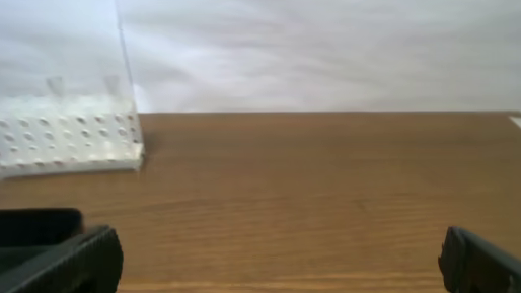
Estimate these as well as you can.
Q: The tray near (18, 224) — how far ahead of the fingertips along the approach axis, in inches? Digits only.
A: 5.4
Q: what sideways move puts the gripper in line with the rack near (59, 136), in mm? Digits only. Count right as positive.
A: -302
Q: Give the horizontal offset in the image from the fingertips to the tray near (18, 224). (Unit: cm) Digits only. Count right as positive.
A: -26.4
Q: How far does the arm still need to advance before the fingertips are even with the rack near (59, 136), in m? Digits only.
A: 0.268
